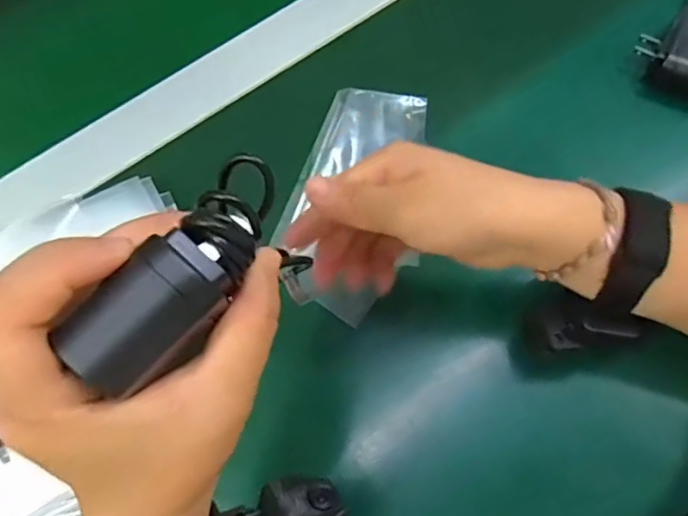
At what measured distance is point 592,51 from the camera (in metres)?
0.559

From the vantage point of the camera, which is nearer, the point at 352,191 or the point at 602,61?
the point at 352,191

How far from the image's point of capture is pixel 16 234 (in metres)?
0.404

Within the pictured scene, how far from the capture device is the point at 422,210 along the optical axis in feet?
0.844

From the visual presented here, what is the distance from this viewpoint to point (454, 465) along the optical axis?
36.3 cm

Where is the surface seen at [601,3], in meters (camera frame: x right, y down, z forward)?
(0.254, -0.251, 0.526)

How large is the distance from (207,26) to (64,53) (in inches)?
5.31

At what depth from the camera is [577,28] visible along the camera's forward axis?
56.2 centimetres

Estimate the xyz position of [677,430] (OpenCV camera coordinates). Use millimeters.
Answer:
(196, 100, 320)

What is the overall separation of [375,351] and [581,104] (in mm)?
403

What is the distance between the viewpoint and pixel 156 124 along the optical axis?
473mm

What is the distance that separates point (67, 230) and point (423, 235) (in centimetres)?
26.1

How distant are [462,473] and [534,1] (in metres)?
0.489

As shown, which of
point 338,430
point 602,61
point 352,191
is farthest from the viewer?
point 602,61

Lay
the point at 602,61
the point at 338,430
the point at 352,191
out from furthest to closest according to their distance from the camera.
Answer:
the point at 602,61
the point at 338,430
the point at 352,191

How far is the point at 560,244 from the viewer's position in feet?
0.850

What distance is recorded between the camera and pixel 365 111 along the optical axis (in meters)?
0.413

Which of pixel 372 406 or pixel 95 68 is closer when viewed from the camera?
pixel 372 406

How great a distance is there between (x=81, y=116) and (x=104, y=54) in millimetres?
64

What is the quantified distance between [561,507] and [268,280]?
0.865 feet

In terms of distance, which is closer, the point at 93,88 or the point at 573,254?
the point at 573,254

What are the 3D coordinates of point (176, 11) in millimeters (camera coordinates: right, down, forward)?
(-164, -248, 578)

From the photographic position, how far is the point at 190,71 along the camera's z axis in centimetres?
46.5
